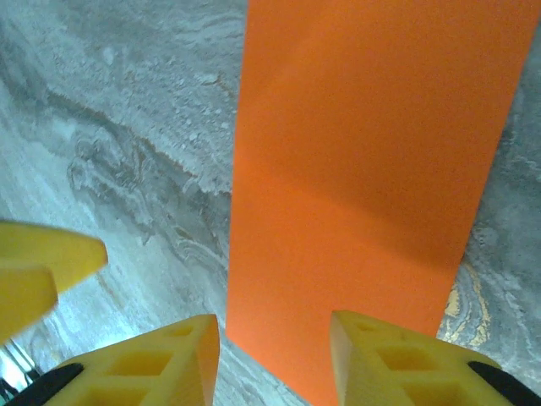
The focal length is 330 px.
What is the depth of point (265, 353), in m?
0.166
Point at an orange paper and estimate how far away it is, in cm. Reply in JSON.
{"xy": [374, 103], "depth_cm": 11.4}
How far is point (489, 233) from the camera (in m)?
0.102
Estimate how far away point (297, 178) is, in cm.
13.5
